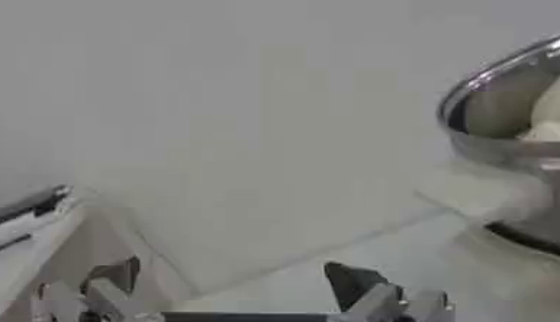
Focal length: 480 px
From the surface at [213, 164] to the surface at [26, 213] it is 27.5 centimetres.
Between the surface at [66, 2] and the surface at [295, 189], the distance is 41.7 centimetres.
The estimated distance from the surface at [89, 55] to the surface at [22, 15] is 11.0 centimetres.
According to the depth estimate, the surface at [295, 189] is 70.7 centimetres from the camera.
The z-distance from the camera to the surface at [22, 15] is 62.2 centimetres.
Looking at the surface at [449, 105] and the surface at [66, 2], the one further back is the surface at [66, 2].
